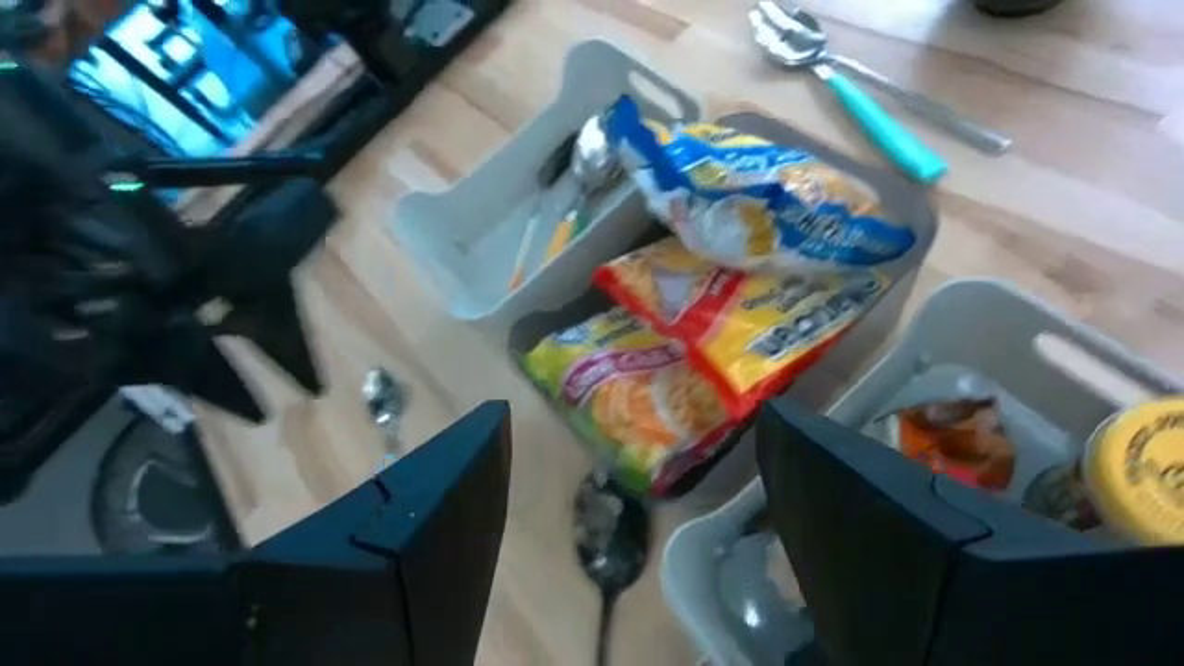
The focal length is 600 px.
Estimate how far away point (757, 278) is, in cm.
30.6
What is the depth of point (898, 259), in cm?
28.6
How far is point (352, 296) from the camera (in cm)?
51.3
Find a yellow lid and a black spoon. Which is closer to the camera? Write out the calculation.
Yellow lid: pixel (1133, 463), depth ≈ 15.8 cm
Black spoon: pixel (611, 511), depth ≈ 32.2 cm
Depths: 15.8 < 32.2
Answer: yellow lid
